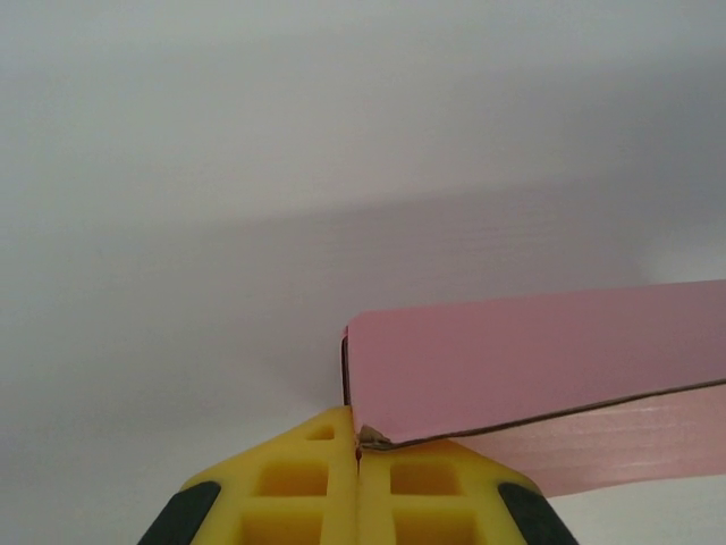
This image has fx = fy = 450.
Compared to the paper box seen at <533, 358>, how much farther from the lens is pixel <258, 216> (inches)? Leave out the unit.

4.7

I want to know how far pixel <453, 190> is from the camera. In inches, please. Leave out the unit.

8.7

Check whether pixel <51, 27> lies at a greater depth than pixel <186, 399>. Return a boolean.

True

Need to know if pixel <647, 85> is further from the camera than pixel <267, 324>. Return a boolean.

True

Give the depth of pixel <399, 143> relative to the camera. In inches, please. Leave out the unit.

8.9

